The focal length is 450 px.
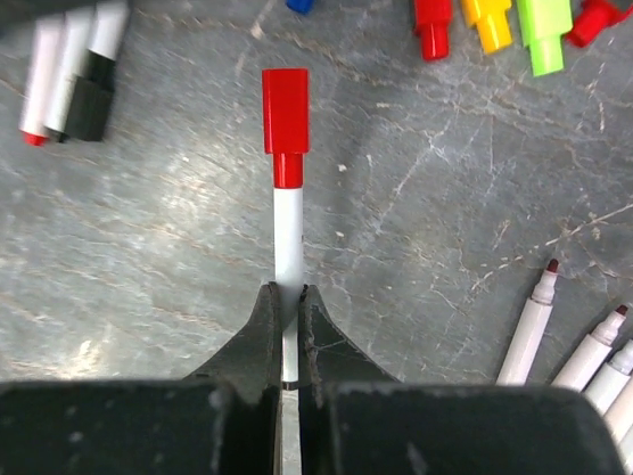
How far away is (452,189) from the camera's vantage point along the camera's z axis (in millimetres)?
170

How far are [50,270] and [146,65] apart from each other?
0.101 m

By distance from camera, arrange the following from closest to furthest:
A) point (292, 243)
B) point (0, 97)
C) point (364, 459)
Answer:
point (364, 459)
point (292, 243)
point (0, 97)

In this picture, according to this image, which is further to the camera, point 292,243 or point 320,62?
point 320,62

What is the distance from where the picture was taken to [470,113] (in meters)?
0.165

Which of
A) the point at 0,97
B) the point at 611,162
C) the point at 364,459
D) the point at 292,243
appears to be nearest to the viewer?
the point at 364,459

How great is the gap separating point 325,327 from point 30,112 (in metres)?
0.153

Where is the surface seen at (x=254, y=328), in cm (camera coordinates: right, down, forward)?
(-1.5, 2.1, 10.4)

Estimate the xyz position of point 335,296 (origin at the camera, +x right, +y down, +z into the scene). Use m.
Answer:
(0.008, 0.024, 0.183)

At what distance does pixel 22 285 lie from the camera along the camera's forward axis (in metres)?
0.199

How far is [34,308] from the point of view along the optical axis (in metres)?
0.200

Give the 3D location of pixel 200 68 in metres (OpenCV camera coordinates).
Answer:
(-0.045, -0.066, 0.173)

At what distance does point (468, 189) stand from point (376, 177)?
35 mm

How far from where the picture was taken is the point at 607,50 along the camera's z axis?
15.7 cm

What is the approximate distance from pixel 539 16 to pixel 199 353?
7.09 inches

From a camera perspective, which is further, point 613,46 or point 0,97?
point 0,97

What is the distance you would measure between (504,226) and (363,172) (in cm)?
5.7

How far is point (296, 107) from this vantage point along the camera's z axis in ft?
0.413

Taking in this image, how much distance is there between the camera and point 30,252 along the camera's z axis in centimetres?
19.5

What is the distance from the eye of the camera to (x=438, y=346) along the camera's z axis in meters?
0.182

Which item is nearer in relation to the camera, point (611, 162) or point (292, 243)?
point (292, 243)

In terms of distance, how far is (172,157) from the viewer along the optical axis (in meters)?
0.180

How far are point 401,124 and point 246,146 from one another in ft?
0.197
